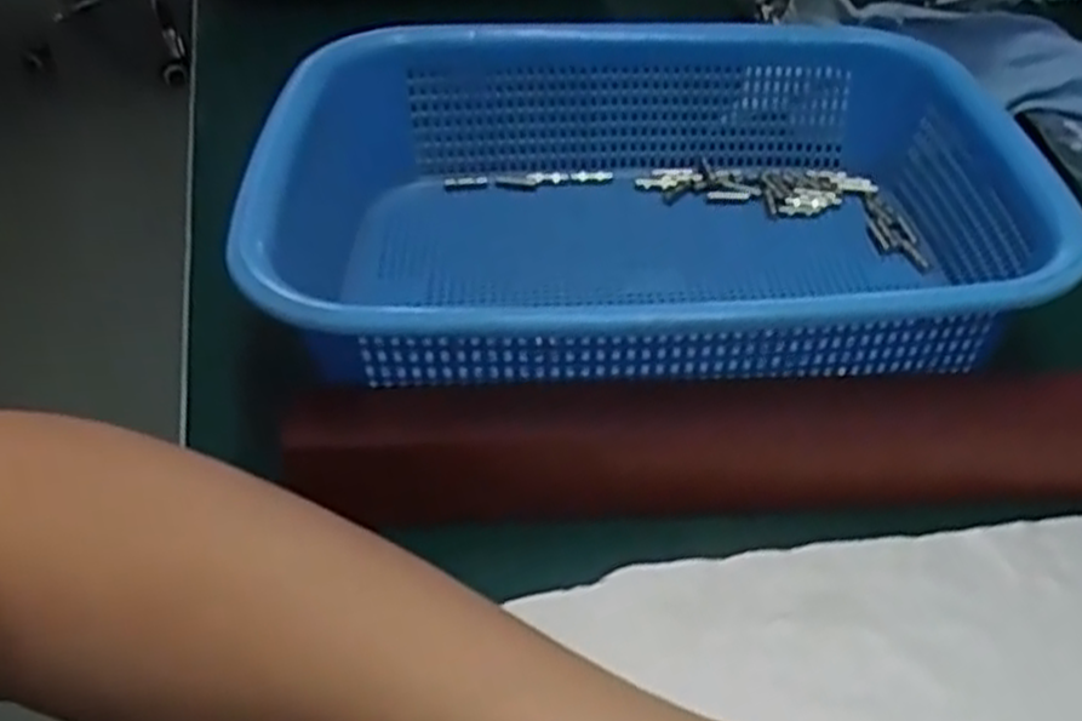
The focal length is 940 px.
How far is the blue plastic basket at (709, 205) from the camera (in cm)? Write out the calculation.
Opposite edges: (229, 221), (1081, 221)
Real size: about 34.6 cm
Apparent size = 1081 - 229 = 852 px
Distance from the camera = focal length * real size / apparent size = 940 * 34.6 / 852 = 38.2 cm
